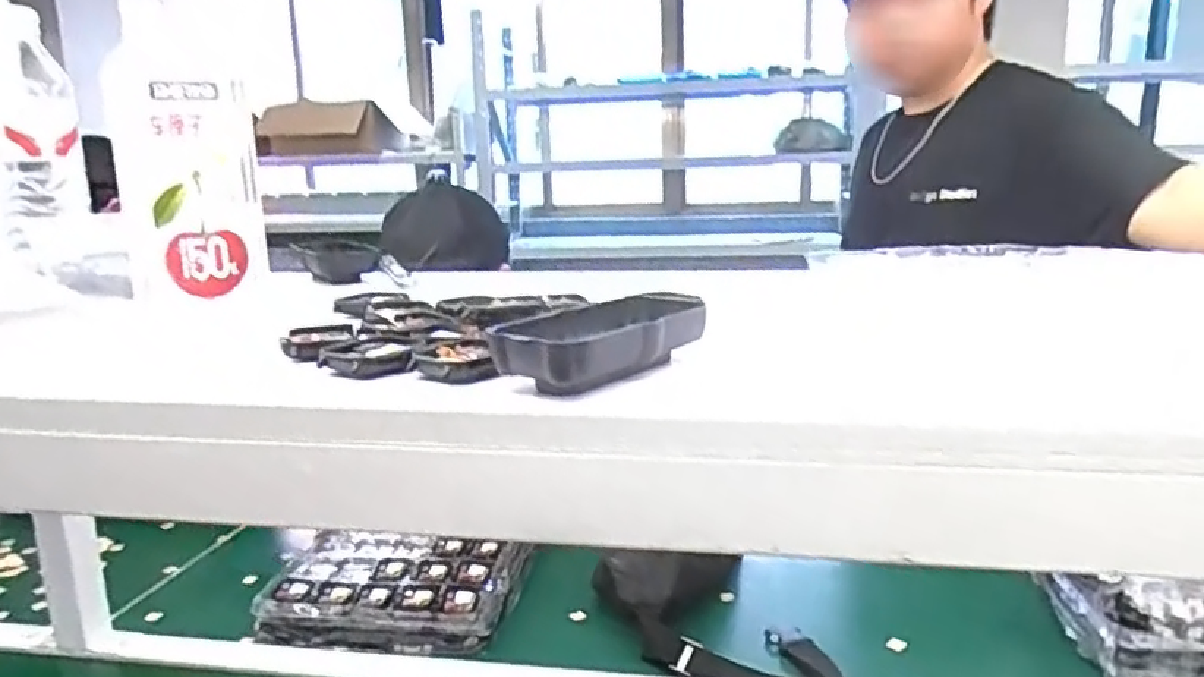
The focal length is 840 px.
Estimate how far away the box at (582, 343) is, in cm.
37.8
